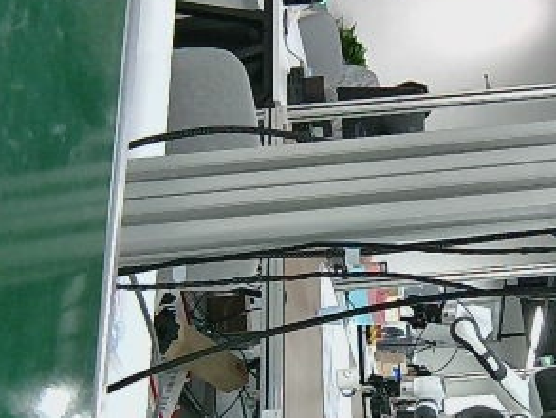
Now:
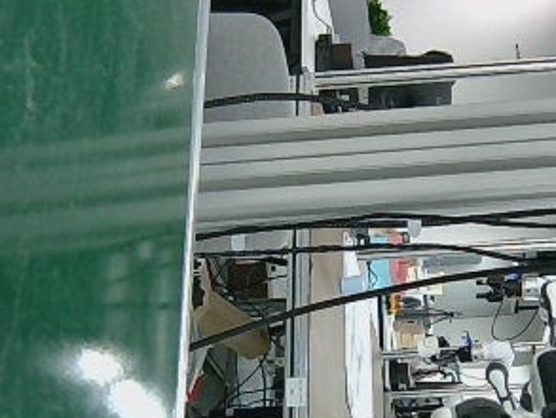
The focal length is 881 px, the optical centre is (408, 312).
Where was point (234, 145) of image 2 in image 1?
[173, 180]
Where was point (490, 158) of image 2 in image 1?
[426, 189]
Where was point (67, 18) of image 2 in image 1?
out of view
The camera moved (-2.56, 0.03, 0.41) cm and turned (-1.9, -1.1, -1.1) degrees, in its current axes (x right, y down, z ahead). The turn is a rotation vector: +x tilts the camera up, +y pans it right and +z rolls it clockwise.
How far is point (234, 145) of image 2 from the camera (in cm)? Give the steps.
Match in image 1: (173, 180)
Lens distortion: small
Without the rotation = (173, 180) rotated by (1.9, 1.1, 1.1) degrees = (193, 146)
Shift in x = 193 - 234 = -41 px
Pixels from centre = 193 - 408 = -215 px
Depth = (focal length × move right - pixels from centre × move ahead) / shift = (881 × (-2.56) - (-215) × 0.41) / (-41) = (-2255.36 - (-88.15)) / (-41) = -2167.21 / (-41) = 52.9 cm
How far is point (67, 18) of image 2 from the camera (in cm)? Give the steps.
Match in image 1: out of view, so can't triangulate
Depth by eye ≈ 23.3 cm
